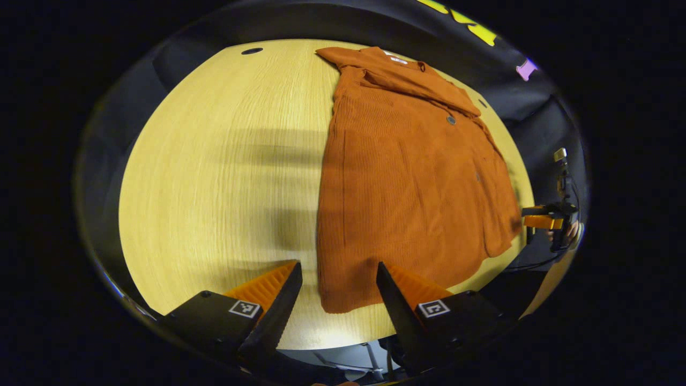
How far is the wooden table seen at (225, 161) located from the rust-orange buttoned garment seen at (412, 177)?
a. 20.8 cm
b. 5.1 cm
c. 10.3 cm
a
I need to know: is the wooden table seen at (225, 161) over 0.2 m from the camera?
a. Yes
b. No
b
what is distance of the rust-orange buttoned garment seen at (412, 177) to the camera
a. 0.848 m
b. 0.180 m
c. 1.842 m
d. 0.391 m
b
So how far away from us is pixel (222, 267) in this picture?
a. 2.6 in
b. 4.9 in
b
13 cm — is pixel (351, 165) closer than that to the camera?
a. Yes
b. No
b
